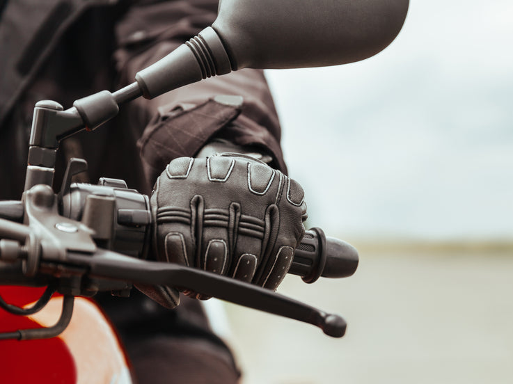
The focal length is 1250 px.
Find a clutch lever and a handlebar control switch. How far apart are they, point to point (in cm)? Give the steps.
Clutch lever: pixel (205, 286), depth ≈ 72.0 cm
Handlebar control switch: pixel (111, 214), depth ≈ 75.8 cm
Gap in the image plane ≈ 7.4 cm
Depth gap = 75.8 − 72.0 = 3.8 cm
Distance = √(gap in the image plane² + depth gap²) = √(7.4² + 3.8²) = 8.3 cm
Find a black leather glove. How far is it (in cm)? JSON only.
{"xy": [227, 218], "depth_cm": 79.3}
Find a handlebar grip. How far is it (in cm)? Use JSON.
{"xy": [323, 257], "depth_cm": 88.3}
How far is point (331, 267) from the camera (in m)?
0.90
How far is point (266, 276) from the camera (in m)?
0.83
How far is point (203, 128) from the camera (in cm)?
97.0
